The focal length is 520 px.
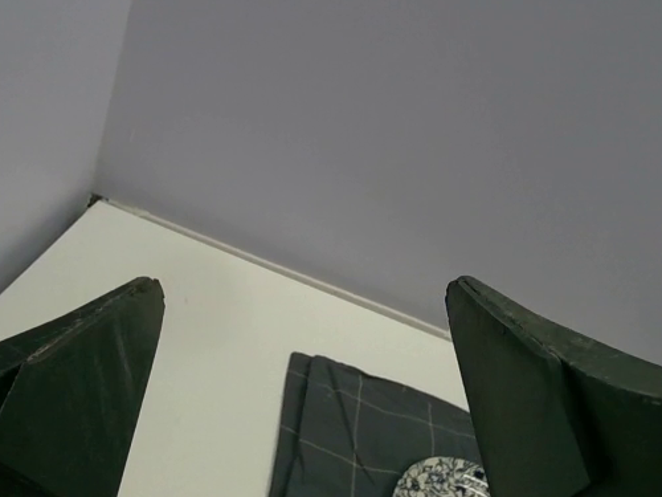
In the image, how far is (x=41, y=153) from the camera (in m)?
0.573

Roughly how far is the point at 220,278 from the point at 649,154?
2.004 feet

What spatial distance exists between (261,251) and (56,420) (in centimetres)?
73.1

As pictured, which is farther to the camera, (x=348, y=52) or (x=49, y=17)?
(x=348, y=52)

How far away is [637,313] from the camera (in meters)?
0.830

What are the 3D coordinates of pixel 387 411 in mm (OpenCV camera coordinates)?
(69, 201, 648)

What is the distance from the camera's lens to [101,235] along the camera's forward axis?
698 mm

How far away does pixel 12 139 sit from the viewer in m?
0.502

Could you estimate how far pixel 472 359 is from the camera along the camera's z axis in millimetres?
131

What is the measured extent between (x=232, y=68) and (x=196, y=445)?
1.512ft

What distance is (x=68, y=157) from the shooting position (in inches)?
25.61

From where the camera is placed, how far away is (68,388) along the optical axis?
0.318ft

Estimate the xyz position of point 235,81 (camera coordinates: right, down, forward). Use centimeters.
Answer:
(-12.9, -22.3, 68.3)

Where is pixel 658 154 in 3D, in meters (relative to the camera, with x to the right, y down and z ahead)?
(0.441, -0.127, 0.691)

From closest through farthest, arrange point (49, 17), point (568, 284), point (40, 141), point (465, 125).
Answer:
point (49, 17), point (40, 141), point (465, 125), point (568, 284)

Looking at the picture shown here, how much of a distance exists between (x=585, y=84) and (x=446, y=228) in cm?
26.6

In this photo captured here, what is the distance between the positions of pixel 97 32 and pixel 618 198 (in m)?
0.716

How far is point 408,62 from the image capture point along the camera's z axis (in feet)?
2.145

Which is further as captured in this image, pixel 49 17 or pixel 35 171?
pixel 35 171

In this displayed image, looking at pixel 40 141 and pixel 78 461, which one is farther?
pixel 40 141

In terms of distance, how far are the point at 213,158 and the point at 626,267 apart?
2.102 ft

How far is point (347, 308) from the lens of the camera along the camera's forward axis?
0.803 m

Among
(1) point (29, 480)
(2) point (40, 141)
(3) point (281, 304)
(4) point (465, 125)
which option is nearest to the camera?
(1) point (29, 480)
